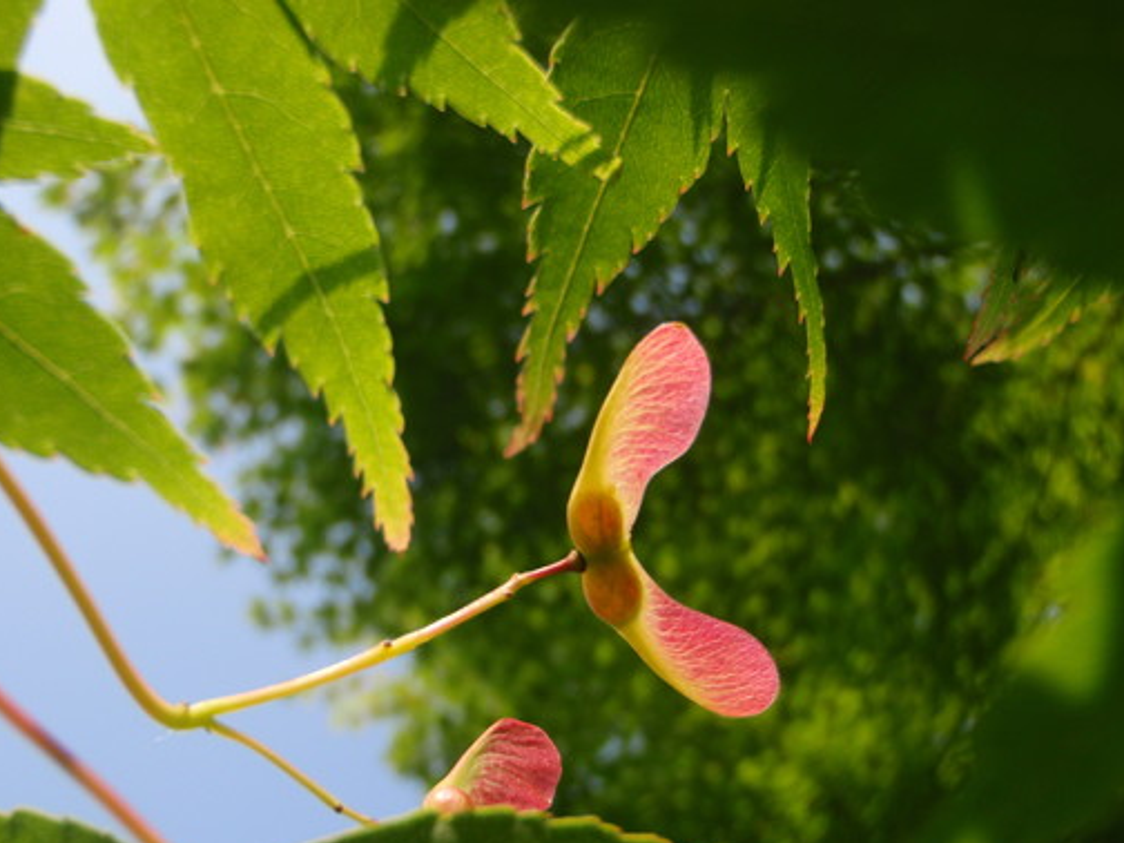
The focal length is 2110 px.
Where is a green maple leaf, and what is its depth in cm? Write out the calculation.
Pixel: (612, 201)
Opposite edges: (514, 451), (647, 41)
Size in the image = √((647 - 514)² + (451 - 41)²) = 431 px
True size ≈ 2.9 cm
Distance from the camera = focal length × true size / size in the image = 2110 × 2.9 / 431 = 14.2 cm
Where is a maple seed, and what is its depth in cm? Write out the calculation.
Pixel: (614, 507)
Opposite edges: (632, 351), (699, 703)
Size in the image = √((699 - 632)² + (703 - 351)²) = 358 px
True size ≈ 2.3 cm
Distance from the camera = focal length × true size / size in the image = 2110 × 2.3 / 358 = 13.6 cm
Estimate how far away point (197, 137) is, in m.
0.14
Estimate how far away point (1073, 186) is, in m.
0.07
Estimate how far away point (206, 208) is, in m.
0.14
